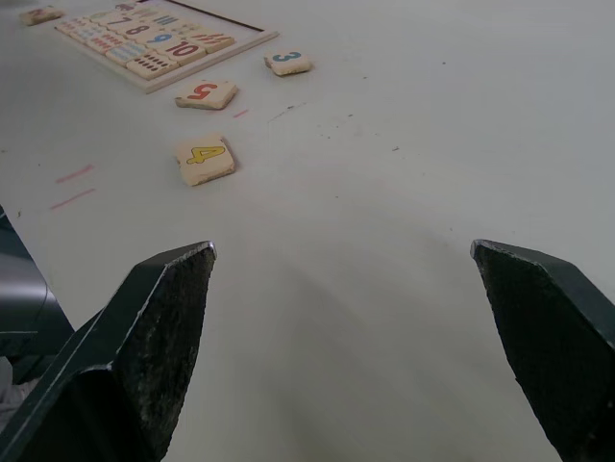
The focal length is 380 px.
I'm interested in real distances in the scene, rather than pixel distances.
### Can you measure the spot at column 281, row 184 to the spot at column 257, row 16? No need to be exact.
About 24 centimetres.

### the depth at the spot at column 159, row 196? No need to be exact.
About 18 centimetres.

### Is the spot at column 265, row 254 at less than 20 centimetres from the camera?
Yep.

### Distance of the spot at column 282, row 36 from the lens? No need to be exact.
About 31 centimetres.

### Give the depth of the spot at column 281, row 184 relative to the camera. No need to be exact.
About 18 centimetres.

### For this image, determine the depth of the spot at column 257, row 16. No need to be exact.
About 34 centimetres.

